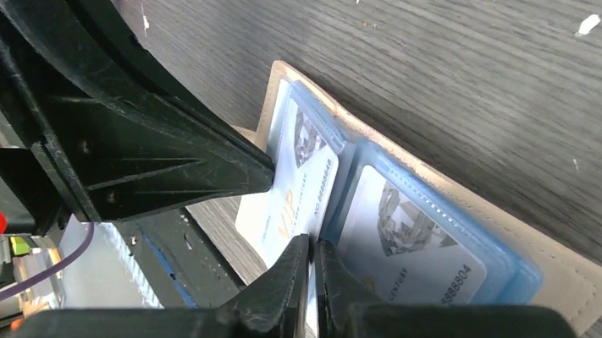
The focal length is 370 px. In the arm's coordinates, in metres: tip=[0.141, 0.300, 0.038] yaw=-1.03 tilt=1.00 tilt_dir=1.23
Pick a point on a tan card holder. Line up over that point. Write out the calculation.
Tan card holder: at (580, 287)
Spot straight below the gripper: (311, 245)
Error right in the picture ≈ 0.088 m
Error up in the picture ≈ 0.002 m
Picture right, in the arm's axes = (cos(yaw), sin(yaw)) = (cos(-1.03), sin(-1.03)) = (0.515, -0.857)
Picture up, in the arm's axes = (-sin(yaw), cos(yaw)) = (0.857, 0.515)
Move = error right * picture right + error up * picture up = 0.088 * (0.515, -0.857) + 0.002 * (0.857, 0.515) = (0.047, -0.074) m
New position = tip + move = (0.141, 0.300) + (0.047, -0.074) = (0.188, 0.226) m
Length of the move = sqrt(0.047^2 + (-0.074)^2) = 0.088 m
Lined up to begin with (within 0.02 m)? 0.088 >= 0.02, so no
